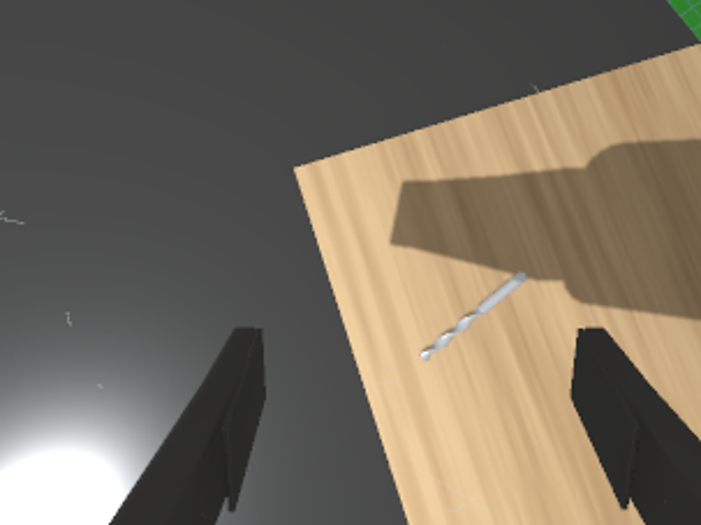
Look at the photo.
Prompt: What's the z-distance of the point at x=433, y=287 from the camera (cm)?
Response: 23.7 centimeters

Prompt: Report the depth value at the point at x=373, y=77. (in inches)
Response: 9.5 inches

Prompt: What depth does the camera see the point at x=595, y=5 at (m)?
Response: 0.251 meters

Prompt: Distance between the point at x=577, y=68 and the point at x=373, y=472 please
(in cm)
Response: 18.5 centimeters

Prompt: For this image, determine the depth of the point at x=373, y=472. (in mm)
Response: 233 millimeters

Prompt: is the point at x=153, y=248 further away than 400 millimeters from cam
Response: no

